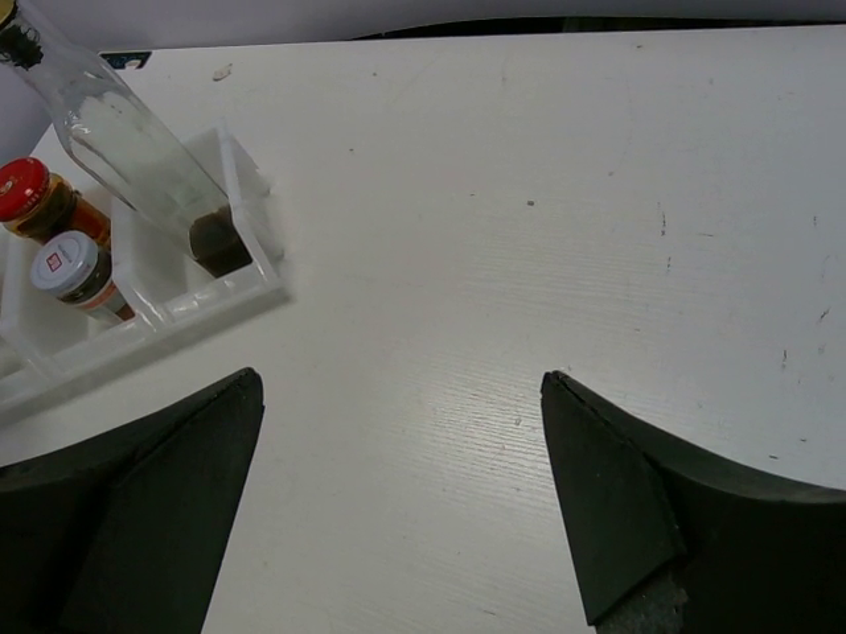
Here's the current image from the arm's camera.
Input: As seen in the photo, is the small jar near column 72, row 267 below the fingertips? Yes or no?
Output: No.
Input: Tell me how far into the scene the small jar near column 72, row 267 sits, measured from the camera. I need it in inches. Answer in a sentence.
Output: That's 17.4 in.
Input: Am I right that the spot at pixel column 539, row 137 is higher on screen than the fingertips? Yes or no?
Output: Yes.
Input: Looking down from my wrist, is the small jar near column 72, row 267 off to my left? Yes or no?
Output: yes
